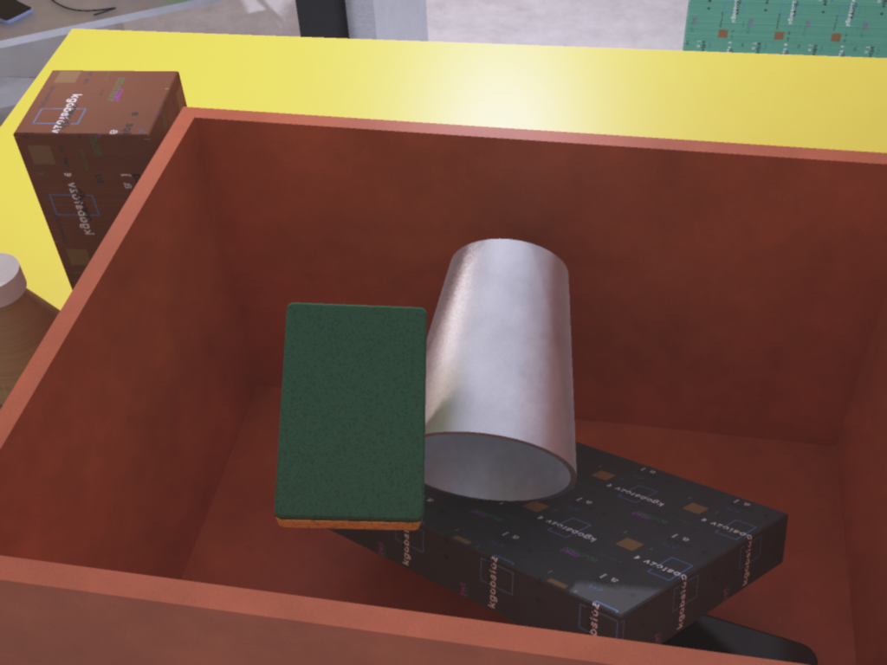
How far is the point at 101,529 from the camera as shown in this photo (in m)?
0.536

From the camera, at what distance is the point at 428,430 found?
1.630 feet

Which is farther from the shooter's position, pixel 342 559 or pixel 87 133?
pixel 342 559

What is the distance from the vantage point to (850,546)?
0.631 meters

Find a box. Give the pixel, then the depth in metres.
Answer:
(593, 550), 0.515 metres

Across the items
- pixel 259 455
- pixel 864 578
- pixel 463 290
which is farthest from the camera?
pixel 259 455

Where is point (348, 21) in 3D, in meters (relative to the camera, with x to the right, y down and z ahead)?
(-0.166, -0.544, 1.923)

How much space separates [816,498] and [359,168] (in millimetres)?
339

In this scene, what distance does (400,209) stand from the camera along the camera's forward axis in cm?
62.1

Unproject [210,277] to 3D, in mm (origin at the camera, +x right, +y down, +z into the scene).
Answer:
(-137, -32, 647)

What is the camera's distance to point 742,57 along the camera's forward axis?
102.8 centimetres

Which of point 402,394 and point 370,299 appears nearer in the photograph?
point 402,394

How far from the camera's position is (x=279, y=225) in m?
0.646

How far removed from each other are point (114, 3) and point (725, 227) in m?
2.047

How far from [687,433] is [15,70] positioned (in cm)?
245.8

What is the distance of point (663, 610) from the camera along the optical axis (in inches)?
19.06

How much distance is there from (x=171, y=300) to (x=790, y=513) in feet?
1.255

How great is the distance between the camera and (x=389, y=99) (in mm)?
1003
